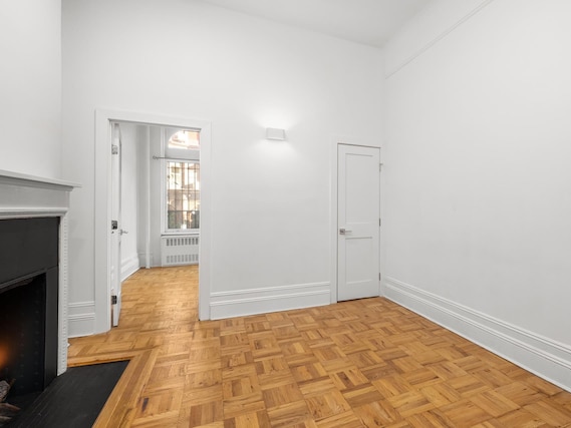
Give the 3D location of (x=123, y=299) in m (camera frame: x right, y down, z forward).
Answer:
(-2.04, 1.08, 3.34)

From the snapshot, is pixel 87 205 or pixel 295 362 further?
pixel 87 205

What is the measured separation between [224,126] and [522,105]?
103 inches

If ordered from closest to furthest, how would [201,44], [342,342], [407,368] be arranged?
[407,368] → [342,342] → [201,44]

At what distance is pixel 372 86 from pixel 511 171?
2024 mm

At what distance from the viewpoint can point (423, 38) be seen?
2861 mm

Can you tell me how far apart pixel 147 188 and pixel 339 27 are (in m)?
4.18

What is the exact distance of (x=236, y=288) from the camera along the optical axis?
9.39 ft

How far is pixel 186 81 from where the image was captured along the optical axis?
8.86 feet

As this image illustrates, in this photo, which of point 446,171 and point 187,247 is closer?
point 446,171

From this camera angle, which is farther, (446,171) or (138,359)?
(446,171)

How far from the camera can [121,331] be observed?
8.17 ft

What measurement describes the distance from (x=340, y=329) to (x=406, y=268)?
3.91 feet

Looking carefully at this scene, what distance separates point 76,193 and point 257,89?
2068 mm

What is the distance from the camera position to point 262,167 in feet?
9.70

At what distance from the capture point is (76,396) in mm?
1617

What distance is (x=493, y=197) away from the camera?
2.20 metres

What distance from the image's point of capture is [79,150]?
242 cm

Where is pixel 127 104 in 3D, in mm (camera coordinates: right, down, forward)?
(-1509, -1049, 2532)

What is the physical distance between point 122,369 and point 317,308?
1.95 m

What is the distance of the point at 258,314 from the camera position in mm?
2913

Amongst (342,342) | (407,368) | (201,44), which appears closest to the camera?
(407,368)

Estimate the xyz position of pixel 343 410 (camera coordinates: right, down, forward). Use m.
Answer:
(0.34, 1.14, 1.51)
